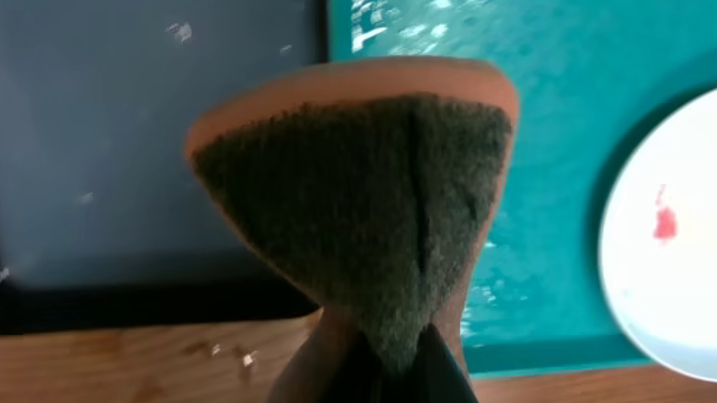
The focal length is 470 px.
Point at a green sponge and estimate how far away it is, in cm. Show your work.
Pixel: (351, 184)
Endpoints: (287, 276), (445, 98)
Apparent span = sqrt((445 - 287)**2 + (276 - 98)**2) = 238 px
True span ~ 4.1 cm
Depth = focal length * true span / apparent span = 470 * 4.1 / 238 = 8.1 cm
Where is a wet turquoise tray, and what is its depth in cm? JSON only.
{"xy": [629, 12], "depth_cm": 26.0}
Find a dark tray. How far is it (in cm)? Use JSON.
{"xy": [112, 19], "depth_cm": 22.8}
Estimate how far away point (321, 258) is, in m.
0.081
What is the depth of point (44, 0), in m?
0.222
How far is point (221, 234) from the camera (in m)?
0.257
